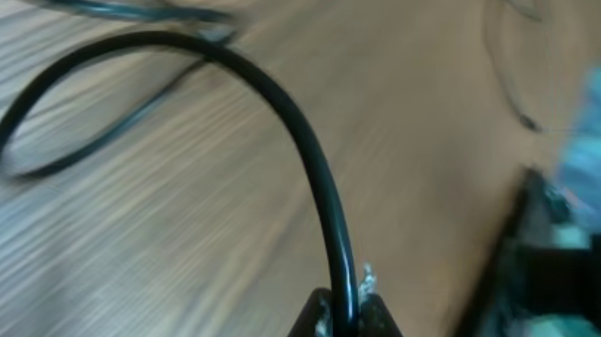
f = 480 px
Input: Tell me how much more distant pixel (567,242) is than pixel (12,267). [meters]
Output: 0.305
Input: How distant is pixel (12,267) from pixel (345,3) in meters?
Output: 0.273
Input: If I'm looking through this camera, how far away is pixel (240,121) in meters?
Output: 0.290
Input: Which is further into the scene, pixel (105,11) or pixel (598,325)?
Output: pixel (598,325)
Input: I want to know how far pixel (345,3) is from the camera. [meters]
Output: 0.363
